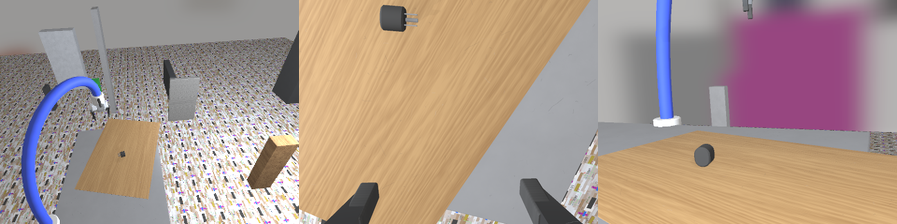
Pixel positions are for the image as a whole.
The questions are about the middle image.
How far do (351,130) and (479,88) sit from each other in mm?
196

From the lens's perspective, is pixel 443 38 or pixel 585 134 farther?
pixel 585 134

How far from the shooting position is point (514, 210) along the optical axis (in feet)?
1.463

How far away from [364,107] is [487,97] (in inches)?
6.90

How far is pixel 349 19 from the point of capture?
1.158 ft

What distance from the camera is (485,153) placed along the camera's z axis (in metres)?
0.414

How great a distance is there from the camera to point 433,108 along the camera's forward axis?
15.37 inches

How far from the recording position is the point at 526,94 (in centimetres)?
38.7

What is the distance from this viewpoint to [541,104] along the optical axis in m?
0.393

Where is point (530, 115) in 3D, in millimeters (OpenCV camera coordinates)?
(120, 5, 397)

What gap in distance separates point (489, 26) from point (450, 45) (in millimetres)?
57

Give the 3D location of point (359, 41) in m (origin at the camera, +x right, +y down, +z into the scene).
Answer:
(-0.117, -0.093, 0.361)

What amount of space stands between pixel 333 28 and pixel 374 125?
0.463 ft

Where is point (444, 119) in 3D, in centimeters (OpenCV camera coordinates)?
(-0.5, 1.1, 39.6)

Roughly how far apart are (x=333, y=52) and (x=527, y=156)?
316 millimetres

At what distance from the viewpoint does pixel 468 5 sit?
1.150 feet

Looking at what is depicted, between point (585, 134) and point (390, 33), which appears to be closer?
point (390, 33)

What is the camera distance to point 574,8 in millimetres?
354

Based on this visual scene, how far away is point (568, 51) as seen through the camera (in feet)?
1.217

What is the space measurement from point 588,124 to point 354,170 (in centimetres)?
35.9
